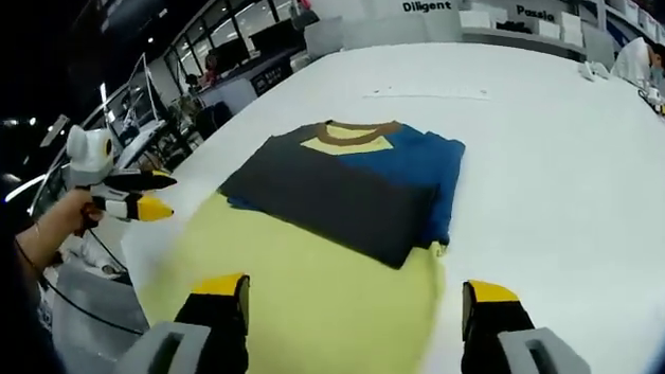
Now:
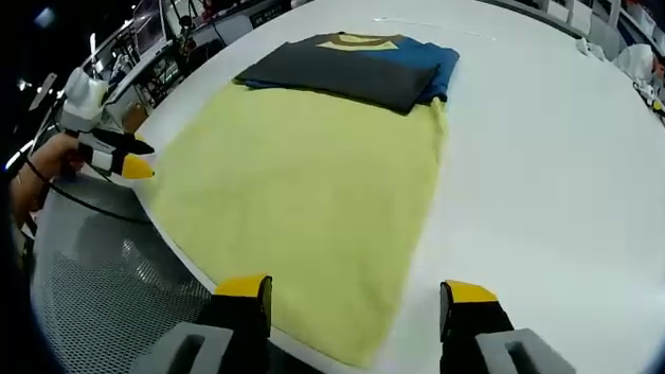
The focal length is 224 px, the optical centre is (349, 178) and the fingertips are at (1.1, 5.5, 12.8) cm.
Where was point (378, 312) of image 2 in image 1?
out of view
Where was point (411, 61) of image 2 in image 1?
[407, 175]
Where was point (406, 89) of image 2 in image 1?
[399, 230]
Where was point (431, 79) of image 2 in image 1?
[430, 209]
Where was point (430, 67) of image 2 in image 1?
[429, 186]
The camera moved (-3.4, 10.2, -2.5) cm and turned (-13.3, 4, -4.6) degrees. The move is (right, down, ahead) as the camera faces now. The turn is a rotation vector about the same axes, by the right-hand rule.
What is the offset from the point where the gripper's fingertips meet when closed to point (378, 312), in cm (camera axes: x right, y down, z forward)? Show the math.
Same point in image 1: out of view, so can't triangulate
Depth by eye ≈ 11.9 cm
Right of the camera ≈ 1.8 cm
Down from the camera ≈ 8.2 cm
From the fingertips = (right, down, depth) − fingertips = (1.8, 8.2, 11.9) − (1.1, 5.5, 12.8) = (0.7, 2.7, -0.9) cm
Between the fingers? no
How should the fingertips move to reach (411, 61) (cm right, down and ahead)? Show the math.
Same point in image 1: (407, 175)
Lens distortion: too large to triangulate
Depth by eye ≈ 26.8 cm
Right of the camera ≈ 8.5 cm
Down from the camera ≈ -16.0 cm
From the fingertips = (right, down, depth) − fingertips = (8.5, -16.0, 26.8) − (1.1, 5.5, 12.8) = (7.4, -21.5, 14.0) cm
Between the fingers? no
